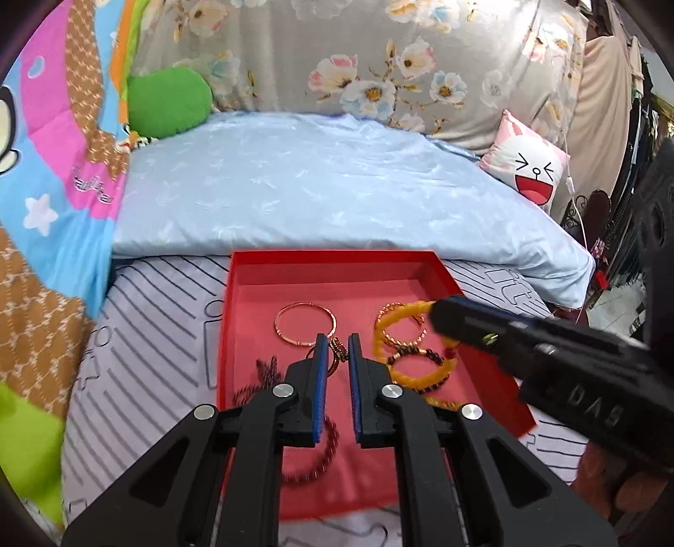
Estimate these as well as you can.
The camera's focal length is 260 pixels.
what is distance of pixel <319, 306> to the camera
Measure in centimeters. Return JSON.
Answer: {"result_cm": 27.6}
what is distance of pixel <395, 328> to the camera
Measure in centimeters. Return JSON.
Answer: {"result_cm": 27.1}
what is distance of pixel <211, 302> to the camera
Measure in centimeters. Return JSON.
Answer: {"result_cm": 25.8}
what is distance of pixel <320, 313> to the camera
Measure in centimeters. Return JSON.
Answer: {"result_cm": 27.1}
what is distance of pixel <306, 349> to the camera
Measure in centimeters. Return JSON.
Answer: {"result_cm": 23.7}
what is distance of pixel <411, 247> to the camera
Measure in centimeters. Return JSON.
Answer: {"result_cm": 34.8}
